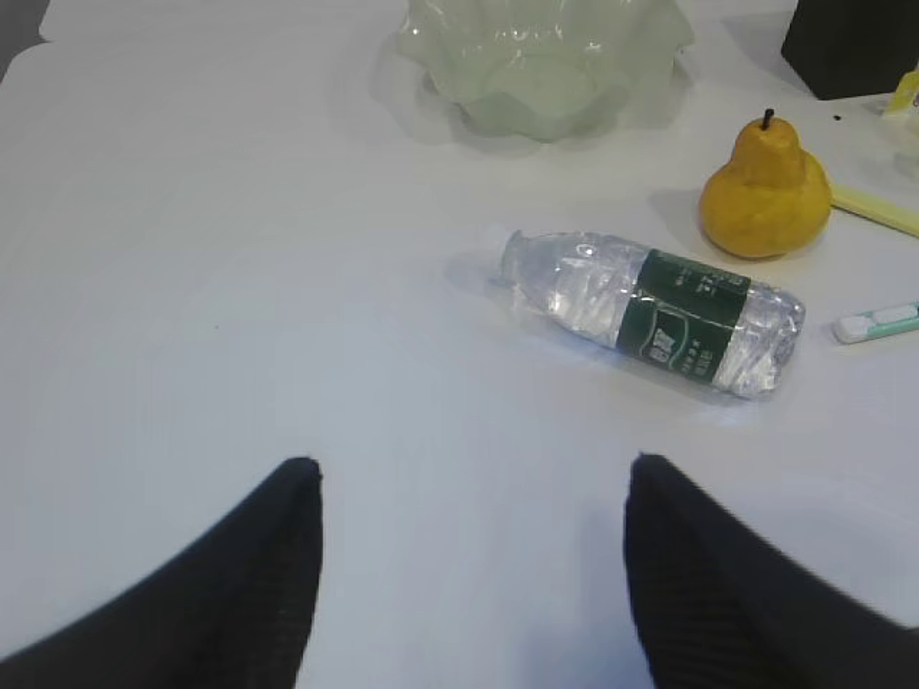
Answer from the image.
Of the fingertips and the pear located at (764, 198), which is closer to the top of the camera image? The pear located at (764, 198) is closer to the top edge than the fingertips.
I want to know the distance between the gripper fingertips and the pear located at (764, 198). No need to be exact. Measured at the fingertips, my distance to the pear located at (764, 198) is 36 centimetres.
